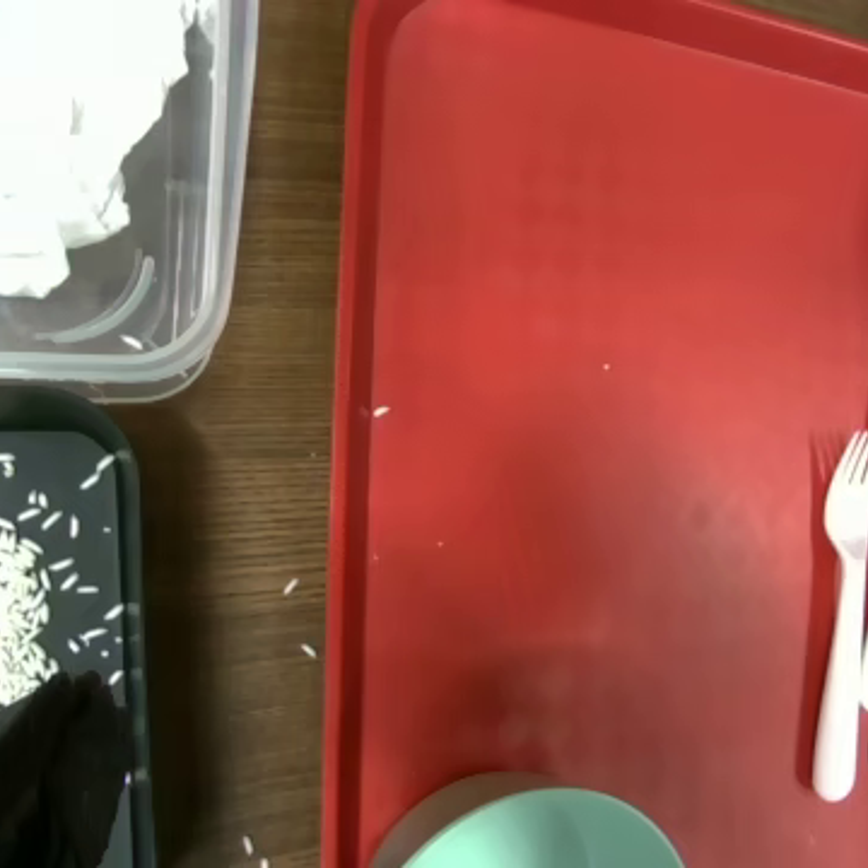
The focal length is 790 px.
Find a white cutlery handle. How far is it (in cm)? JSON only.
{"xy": [840, 698], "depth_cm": 33.1}
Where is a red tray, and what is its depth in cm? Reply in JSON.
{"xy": [669, 182], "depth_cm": 31.5}
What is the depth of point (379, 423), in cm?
27.1
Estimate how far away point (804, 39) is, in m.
0.328
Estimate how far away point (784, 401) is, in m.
0.334
